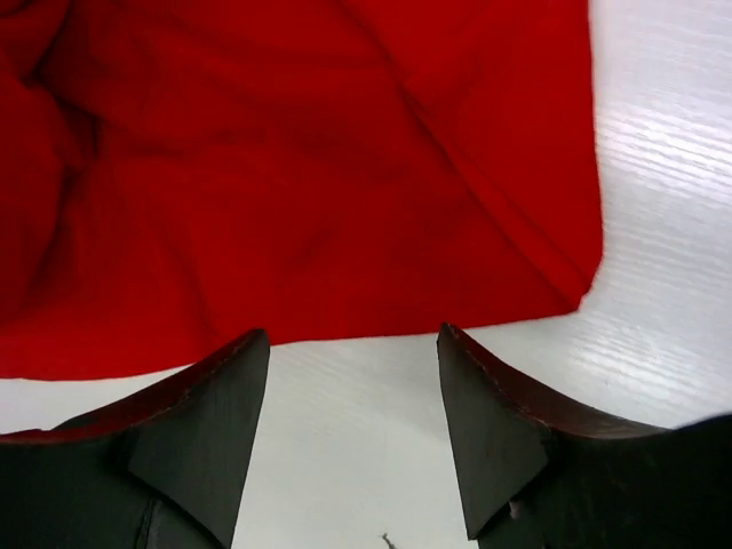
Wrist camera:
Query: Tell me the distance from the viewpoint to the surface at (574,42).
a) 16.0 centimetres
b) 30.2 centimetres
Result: a
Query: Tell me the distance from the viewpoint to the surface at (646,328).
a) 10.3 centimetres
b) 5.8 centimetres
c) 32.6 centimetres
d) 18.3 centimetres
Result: d
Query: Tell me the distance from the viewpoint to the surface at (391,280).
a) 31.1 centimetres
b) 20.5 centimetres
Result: b
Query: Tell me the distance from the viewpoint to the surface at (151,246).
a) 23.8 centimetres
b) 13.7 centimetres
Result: a
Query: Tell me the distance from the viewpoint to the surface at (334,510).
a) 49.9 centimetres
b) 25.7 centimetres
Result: b
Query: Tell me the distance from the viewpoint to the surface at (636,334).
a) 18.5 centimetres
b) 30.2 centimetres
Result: a
